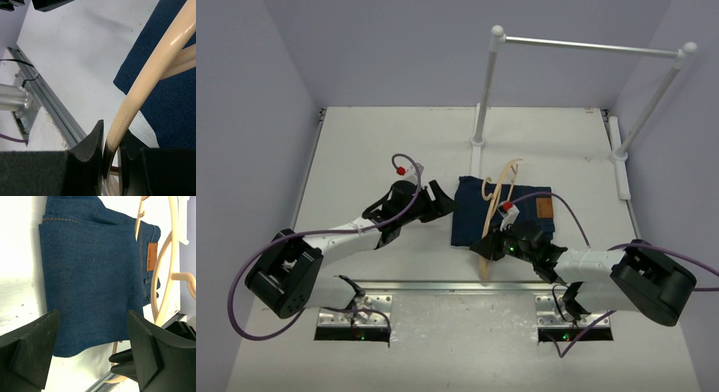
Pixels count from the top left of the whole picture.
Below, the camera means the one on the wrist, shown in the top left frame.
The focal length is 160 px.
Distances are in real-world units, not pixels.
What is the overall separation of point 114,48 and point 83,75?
7.8cm

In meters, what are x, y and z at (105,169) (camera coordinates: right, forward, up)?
(0.006, 0.110, -0.049)

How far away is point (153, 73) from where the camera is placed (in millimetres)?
72

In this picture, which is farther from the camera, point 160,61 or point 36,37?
point 36,37

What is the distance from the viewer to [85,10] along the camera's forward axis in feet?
1.05

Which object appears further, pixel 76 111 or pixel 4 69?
pixel 4 69

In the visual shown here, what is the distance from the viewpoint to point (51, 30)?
16.10 inches

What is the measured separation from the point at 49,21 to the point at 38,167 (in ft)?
1.50

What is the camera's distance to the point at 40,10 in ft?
0.65

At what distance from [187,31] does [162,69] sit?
0.058ft

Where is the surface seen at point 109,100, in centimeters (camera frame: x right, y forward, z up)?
(1.7, 24.1, -0.3)

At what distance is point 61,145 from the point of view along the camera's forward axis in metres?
0.30

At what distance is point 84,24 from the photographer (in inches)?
12.39

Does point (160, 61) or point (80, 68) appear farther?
point (80, 68)

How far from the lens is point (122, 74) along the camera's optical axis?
0.22m

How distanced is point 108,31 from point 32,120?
26.5 centimetres

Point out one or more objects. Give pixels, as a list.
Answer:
- hanger (165,49)

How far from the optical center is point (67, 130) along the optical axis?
30.6cm
